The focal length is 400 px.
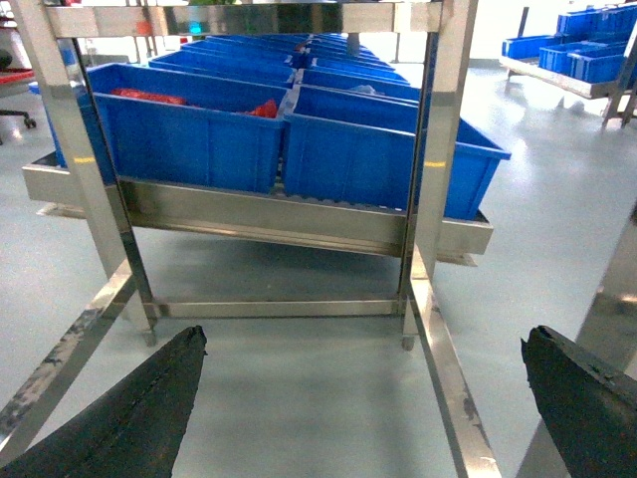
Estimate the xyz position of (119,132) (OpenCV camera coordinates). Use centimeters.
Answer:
(-41.6, -23.3, 79.8)

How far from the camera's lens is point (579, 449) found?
3.14 inches

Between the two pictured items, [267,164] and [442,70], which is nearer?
[442,70]

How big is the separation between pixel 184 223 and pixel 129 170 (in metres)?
0.160

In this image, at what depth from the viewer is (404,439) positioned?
709mm

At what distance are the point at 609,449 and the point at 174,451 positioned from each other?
88mm

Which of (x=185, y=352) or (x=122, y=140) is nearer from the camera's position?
(x=185, y=352)

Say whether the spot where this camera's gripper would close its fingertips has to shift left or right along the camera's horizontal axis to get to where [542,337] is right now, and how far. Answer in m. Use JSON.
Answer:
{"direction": "right", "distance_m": 0.040}

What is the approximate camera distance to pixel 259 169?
0.846 metres

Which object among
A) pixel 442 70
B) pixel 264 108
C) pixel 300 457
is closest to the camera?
pixel 442 70

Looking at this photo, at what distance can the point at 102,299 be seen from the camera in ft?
2.338

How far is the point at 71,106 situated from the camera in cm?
61.7

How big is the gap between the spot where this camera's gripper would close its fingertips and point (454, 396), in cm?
50.5

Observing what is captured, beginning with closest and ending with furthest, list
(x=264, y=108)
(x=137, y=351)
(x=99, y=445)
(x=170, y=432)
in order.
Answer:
(x=99, y=445) → (x=170, y=432) → (x=137, y=351) → (x=264, y=108)

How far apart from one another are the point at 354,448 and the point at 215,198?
1.803ft

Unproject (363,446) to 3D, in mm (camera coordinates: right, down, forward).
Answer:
(66, 350, 697)

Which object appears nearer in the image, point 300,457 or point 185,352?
point 185,352

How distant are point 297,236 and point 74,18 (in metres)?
0.529

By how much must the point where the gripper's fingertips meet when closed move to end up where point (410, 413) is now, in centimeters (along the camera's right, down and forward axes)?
(15.2, 29.4, 65.4)

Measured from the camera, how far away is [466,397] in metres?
0.541

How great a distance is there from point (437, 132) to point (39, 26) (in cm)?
60.2

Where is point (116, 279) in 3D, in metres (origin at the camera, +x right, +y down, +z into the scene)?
(-0.402, 0.061, 0.762)

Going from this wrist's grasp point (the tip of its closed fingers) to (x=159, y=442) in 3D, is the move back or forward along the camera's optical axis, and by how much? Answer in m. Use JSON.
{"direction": "back", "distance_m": 0.019}

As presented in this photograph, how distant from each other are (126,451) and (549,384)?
8.7cm

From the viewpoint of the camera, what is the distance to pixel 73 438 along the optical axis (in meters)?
0.066

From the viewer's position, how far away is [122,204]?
29.47 inches

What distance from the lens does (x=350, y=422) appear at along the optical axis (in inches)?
29.06
